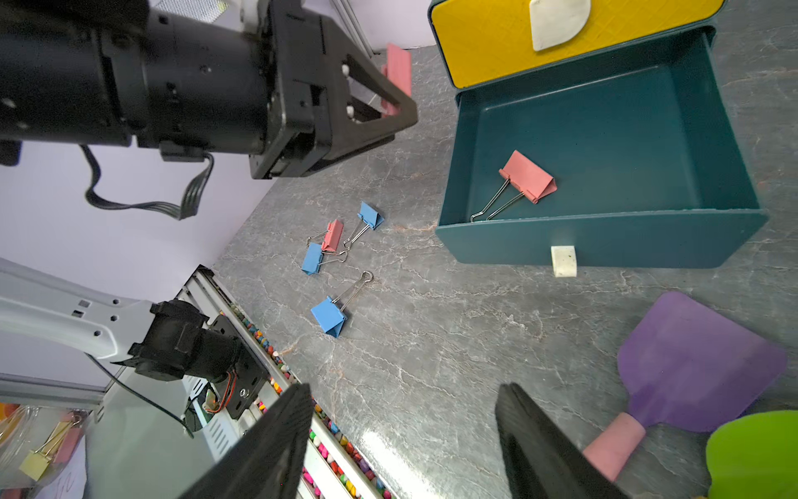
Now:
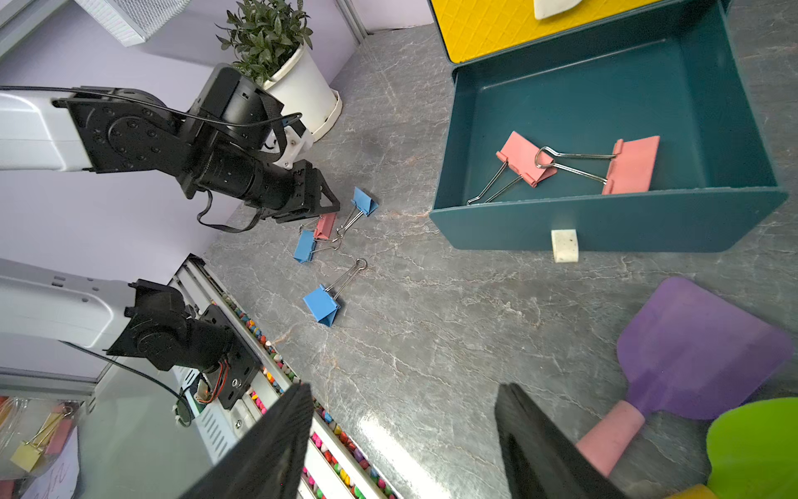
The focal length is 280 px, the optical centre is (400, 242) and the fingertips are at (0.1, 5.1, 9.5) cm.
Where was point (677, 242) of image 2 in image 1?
[670, 259]
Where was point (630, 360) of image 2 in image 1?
[630, 373]
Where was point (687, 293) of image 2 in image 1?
[684, 308]
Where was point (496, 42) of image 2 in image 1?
[497, 69]
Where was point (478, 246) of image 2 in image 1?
[481, 260]
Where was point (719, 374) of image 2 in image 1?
[716, 386]
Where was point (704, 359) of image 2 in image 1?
[702, 371]
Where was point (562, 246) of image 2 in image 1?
[561, 262]
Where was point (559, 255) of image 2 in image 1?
[558, 270]
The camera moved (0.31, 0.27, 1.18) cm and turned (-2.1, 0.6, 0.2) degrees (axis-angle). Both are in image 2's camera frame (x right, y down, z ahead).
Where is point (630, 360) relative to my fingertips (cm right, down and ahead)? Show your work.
Same point in image 1: (630, 373)
Lens distortion: small
Without the rotation = (630, 373) rotated by (2.1, -0.6, -0.2) degrees = (622, 359)
Shift in x = 622 - 630 = -8 px, too small to triangulate
Depth ≈ 22.3 cm
Right of the camera ≈ 18.3 cm
Down from the camera ≈ 8.8 cm
Offset = (right, down, depth) - fingertips = (18.3, 8.8, 22.3) - (0.1, 5.1, 9.5) = (18.2, 3.7, 12.8) cm
If I closed now, would that point be between the fingertips? no
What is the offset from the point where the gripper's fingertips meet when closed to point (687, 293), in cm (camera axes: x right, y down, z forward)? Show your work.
Same point in image 1: (684, 308)
Lens distortion: small
Without the rotation = (684, 308) rotated by (2.1, -0.6, -0.2) degrees = (676, 296)
Shift in x = 676 - 687 = -11 px
Pixels from centre = 676 - 400 = 276 px
Depth = (focal length · move right - pixels from centre · move ahead) / shift = (280 · 0.31 - 276 · 1.18) / (-11) = (86.8 - 325.68) / (-11) = -238.88 / (-11) = 21.7 cm
Right of the camera ≈ 22.3 cm
Down from the camera ≈ 3.7 cm
Offset = (right, down, depth) - fingertips = (22.3, 3.7, 21.7) - (0.1, 5.1, 9.5) = (22.2, -1.4, 12.2) cm
If I closed now, would that point be between the fingertips? no
